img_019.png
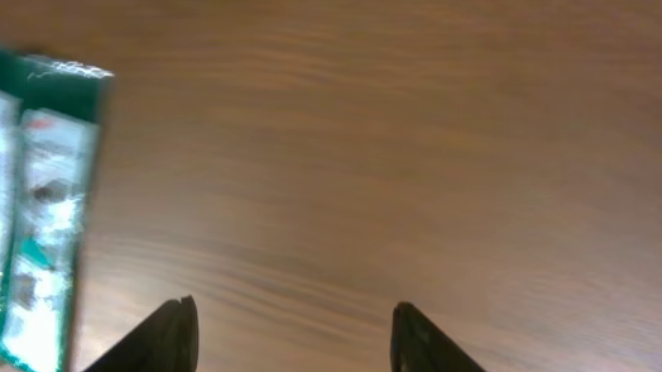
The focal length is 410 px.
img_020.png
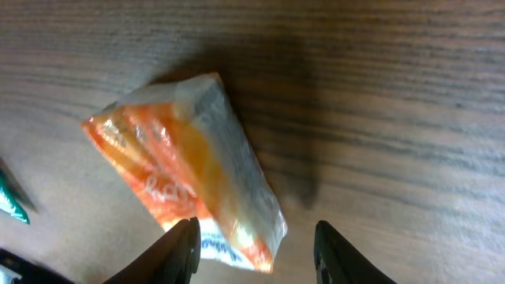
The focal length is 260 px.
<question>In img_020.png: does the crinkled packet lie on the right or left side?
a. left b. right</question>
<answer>a. left</answer>
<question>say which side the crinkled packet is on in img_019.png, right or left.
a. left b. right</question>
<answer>a. left</answer>
